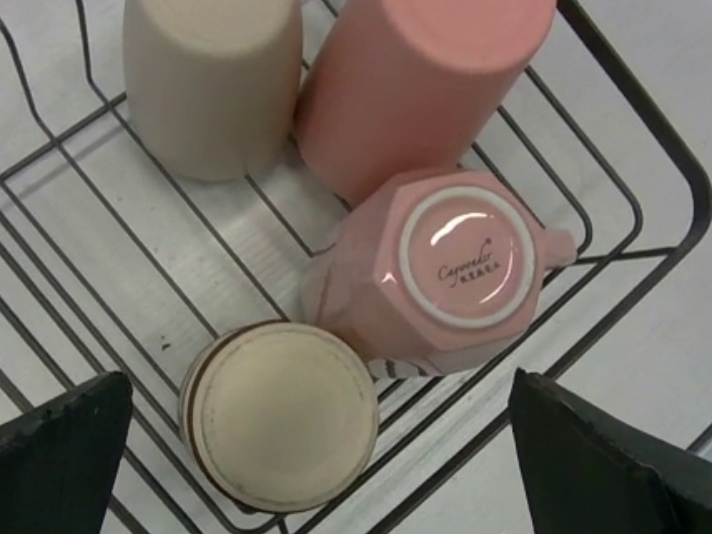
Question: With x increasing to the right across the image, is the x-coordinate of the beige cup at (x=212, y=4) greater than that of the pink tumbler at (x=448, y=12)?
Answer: no

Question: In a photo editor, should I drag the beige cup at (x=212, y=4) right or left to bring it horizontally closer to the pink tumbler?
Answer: right

